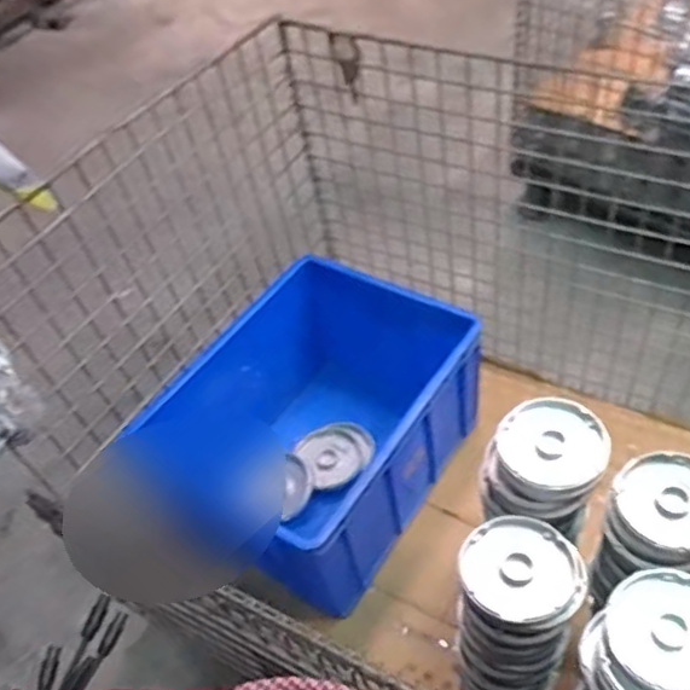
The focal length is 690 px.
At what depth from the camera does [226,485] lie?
1270 millimetres

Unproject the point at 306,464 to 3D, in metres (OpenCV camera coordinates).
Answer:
(-0.073, 0.238, 1.369)

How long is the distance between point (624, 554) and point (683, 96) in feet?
4.085

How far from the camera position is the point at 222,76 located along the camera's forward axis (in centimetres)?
115.3

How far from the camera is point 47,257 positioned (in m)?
0.965

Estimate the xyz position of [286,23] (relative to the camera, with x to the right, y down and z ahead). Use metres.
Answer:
(-0.089, -0.525, 1.216)

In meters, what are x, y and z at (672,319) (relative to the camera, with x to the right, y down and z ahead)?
(0.581, -0.046, 1.182)

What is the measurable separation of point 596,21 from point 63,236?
57.88 inches

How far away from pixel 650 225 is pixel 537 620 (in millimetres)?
677

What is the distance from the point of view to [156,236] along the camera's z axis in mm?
1127

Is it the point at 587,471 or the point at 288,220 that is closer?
the point at 587,471

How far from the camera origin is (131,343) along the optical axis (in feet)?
3.707

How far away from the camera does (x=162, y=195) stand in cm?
111.2

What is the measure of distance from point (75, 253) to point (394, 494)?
627 millimetres

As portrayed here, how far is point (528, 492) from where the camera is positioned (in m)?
0.859

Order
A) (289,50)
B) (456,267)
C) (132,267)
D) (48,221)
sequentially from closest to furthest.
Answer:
1. (48,221)
2. (132,267)
3. (289,50)
4. (456,267)

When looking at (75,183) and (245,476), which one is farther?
(245,476)

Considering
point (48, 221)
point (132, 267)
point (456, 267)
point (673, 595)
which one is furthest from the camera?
point (456, 267)

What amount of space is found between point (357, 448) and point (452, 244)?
0.448 metres

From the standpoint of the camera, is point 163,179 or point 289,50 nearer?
point 163,179

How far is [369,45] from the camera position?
1.178 metres

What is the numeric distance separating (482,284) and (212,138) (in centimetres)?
57.8

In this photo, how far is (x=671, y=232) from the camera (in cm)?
109.0
